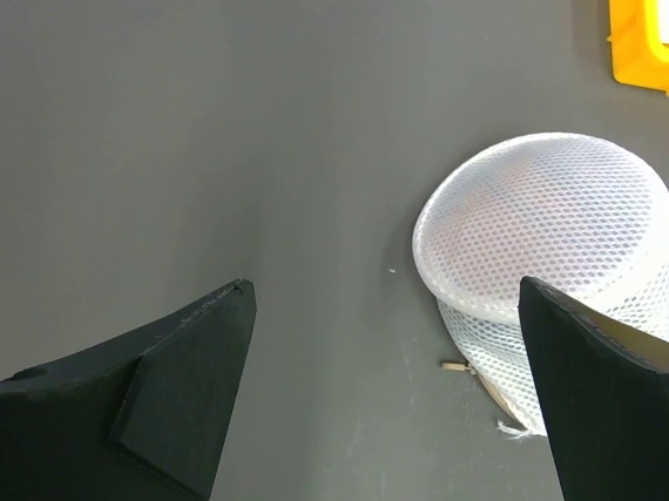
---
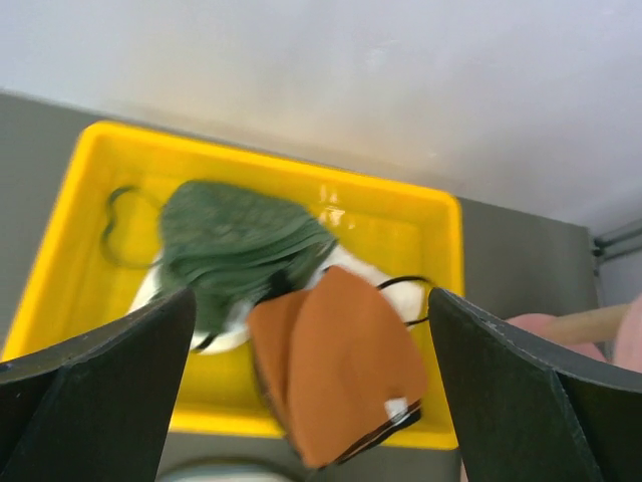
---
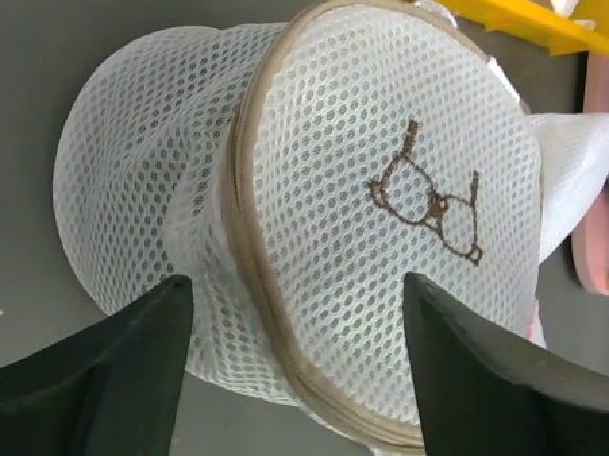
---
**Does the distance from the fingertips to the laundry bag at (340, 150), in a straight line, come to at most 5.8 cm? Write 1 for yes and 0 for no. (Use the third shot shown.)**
1

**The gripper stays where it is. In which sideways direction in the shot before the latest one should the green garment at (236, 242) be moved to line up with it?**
right

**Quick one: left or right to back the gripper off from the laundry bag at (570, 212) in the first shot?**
left

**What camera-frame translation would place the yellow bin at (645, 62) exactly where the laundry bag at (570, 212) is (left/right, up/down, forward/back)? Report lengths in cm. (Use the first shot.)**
11 cm to the left / 13 cm down / 10 cm back

